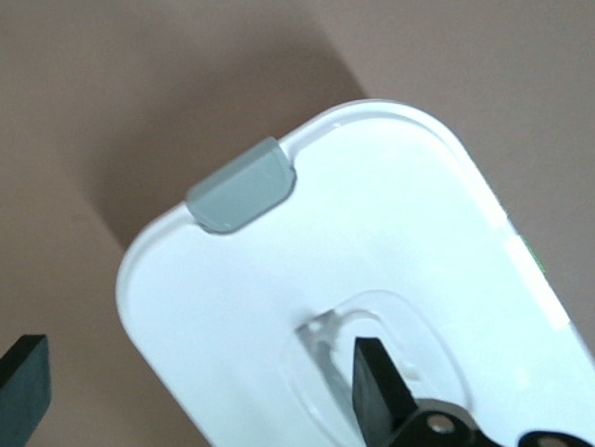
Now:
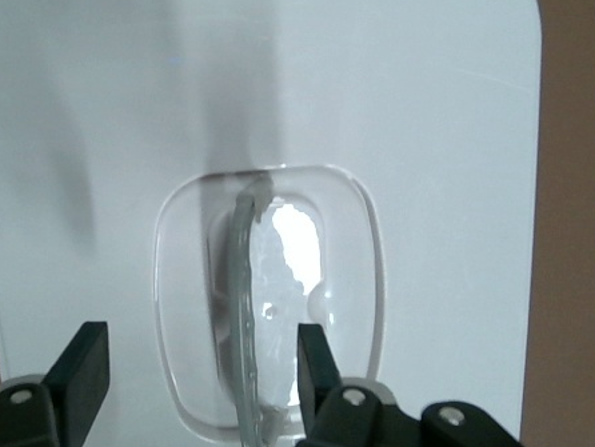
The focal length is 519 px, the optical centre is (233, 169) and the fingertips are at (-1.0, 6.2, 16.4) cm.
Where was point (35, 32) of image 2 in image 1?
[160, 308]
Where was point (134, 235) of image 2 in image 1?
[273, 380]
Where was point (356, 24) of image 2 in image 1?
[335, 207]
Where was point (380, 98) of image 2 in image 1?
[375, 238]
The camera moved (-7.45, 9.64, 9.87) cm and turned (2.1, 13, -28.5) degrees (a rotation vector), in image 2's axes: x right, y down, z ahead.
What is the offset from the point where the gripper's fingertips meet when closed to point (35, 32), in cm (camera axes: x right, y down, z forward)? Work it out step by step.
In image 1: (160, 308)
Lens distortion: small
Corrected for the turn = (160, 308) rotated by (-2.1, -13, 28.5) degrees = (-32, 252)
Disparity in y = 252 − 32 = 220 px
Pixels from centre = 252 − 169 = 83 px
Depth = (focal length × move down − pixels from centre × move ahead) / disparity = (519 × 9.64 − 83 × 9.87) / 220 = (5003.16 − 819.21) / 220 = 4183.95 / 220 = 19.0 cm
Right of the camera = (x − centre x) × depth / focal length = (35 − 233) × 19.0 / 519 = -7.2 cm
Down from the camera = (y − centre y) × depth / focal length = (32 − 169) × 19.0 / 519 = -5.0 cm
From the fingertips = (right, down, depth) − fingertips = (-7.2, -5.0, 19.0) − (-1.0, 6.2, 16.4) = (-6.2, -11.2, 2.6) cm
Would closing now pinch that exact spot? no
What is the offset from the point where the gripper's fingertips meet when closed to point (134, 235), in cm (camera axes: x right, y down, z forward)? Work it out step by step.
In image 1: (273, 380)
Lens distortion: small
Corrected for the turn = (273, 380) rotated by (-2.1, -13, 28.5) degrees = (43, 372)
Disparity in y = 372 − 235 = 137 px
Pixels from centre = 372 − 169 = 203 px
Depth = (focal length × move down − pixels from centre × move ahead) / disparity = (519 × 9.64 − 203 × 9.87) / 137 = (5003.16 − 2003.61) / 137 = 2999.55 / 137 = 21.9 cm
Right of the camera = (x − centre x) × depth / focal length = (134 − 233) × 21.9 / 519 = -4.2 cm
Down from the camera = (y − centre y) × depth / focal length = (235 − 169) × 21.9 / 519 = 2.8 cm
From the fingertips = (right, down, depth) − fingertips = (-4.2, 2.8, 21.9) − (-1.0, 6.2, 16.4) = (-3.2, -3.4, 5.5) cm
Would closing now pinch that exact spot? no
